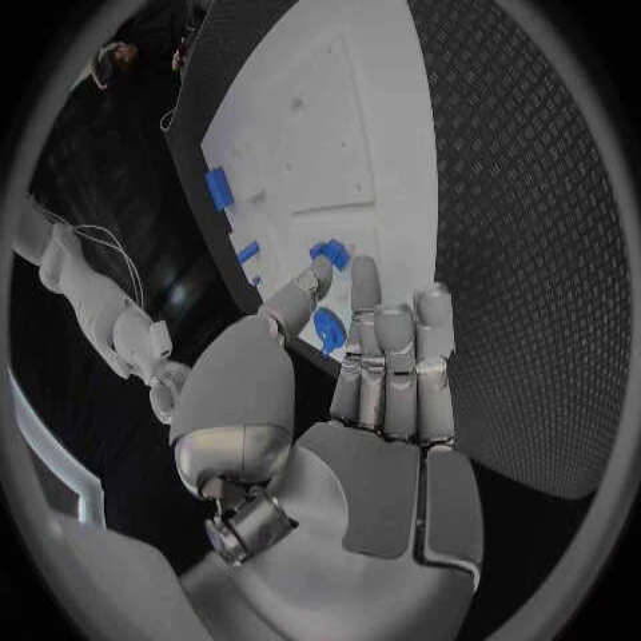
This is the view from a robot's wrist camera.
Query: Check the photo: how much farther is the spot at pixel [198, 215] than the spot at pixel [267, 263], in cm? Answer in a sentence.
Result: The camera's distance to the spot at pixel [198, 215] is greater than its distance to the spot at pixel [267, 263] by 16.4 cm.
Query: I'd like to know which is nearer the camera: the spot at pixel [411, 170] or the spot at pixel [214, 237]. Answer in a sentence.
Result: Between the spot at pixel [411, 170] and the spot at pixel [214, 237], the one closer to the camera is the spot at pixel [411, 170].
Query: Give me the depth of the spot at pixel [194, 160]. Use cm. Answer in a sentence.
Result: The distance between the camera and the spot at pixel [194, 160] comes out to 29.7 cm.
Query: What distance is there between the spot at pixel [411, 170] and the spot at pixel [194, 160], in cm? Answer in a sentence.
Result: The segment joining the spot at pixel [411, 170] and the spot at pixel [194, 160] has a length of 47.0 cm.
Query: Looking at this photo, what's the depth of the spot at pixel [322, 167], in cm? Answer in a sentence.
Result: The spot at pixel [322, 167] is at a depth of 13.6 cm.
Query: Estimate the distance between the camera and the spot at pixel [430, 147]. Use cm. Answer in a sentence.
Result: The camera sees the spot at pixel [430, 147] at a depth of 8.5 cm.
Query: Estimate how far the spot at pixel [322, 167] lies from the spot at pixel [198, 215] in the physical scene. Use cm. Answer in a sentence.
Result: The direct distance between the spot at pixel [198, 215] and the spot at pixel [322, 167] works out to 53.9 cm.
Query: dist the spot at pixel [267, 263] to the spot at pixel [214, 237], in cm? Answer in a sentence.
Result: The distance separating the spot at pixel [267, 263] and the spot at pixel [214, 237] is roughly 29.0 cm.
